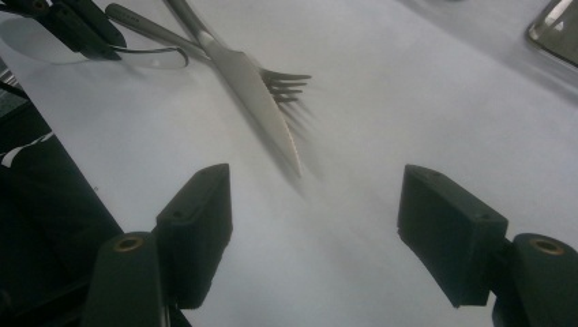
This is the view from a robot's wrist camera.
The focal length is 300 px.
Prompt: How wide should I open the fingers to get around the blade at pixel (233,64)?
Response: About 1.7 cm.

